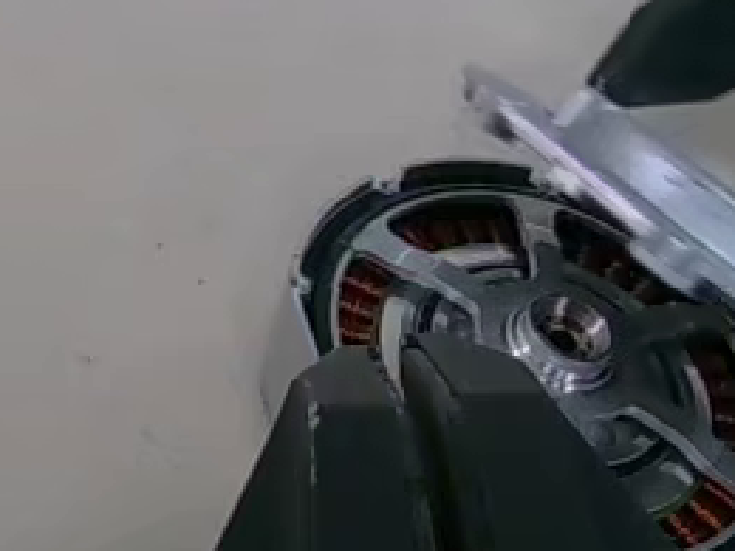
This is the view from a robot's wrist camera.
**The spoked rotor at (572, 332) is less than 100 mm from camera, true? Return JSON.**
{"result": false}

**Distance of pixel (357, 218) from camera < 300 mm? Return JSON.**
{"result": true}

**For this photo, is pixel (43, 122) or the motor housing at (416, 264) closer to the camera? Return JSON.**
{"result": "motor housing at (416, 264)"}

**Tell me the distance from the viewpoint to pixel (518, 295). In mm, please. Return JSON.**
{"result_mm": 166}

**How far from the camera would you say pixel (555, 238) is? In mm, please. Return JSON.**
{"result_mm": 188}

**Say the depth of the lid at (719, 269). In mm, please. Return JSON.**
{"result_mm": 171}

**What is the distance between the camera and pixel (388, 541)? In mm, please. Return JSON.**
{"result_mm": 69}

